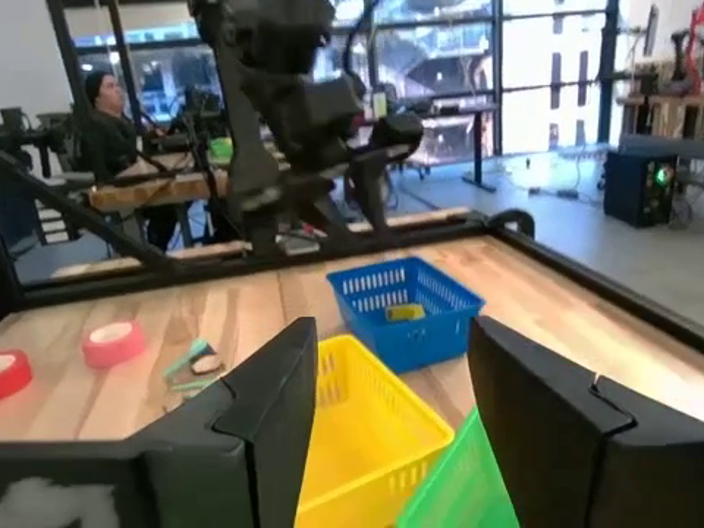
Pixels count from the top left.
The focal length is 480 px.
The axial distance from the jaws to the green basket at pixel 459,499 is 10.5 cm.
Compared with the fingertips, the green basket at pixel 459,499 sits off to the side by 4.5 cm right.
The distance from the fingertips to the blue bin at pixel 411,343 is 31.8 cm.
For the fingertips to be even with the yellow basket at pixel 382,437, the arm must advance 19.1 cm.
